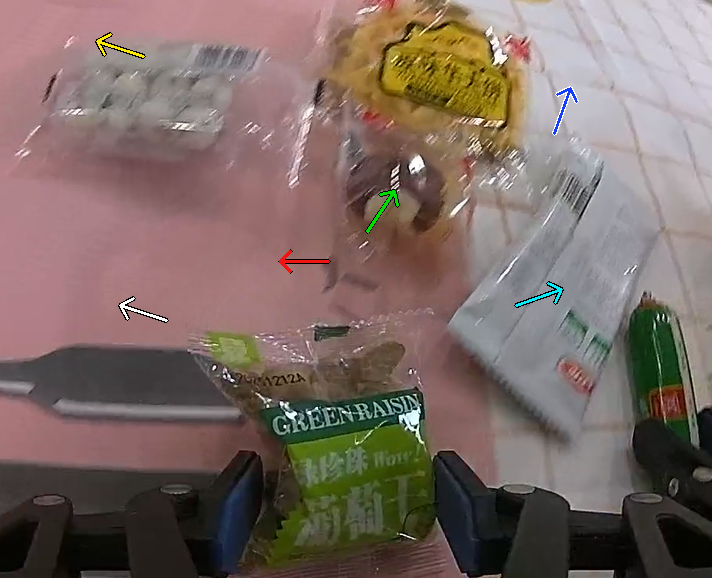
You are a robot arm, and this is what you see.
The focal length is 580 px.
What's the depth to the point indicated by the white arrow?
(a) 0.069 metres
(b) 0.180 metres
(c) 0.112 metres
b
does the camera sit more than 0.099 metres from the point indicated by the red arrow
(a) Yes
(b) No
a
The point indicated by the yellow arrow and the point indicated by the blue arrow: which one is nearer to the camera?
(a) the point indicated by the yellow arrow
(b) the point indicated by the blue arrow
a
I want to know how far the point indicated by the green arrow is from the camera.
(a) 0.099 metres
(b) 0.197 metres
b
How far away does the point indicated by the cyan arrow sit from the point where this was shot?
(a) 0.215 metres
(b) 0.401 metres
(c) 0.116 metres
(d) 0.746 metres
a
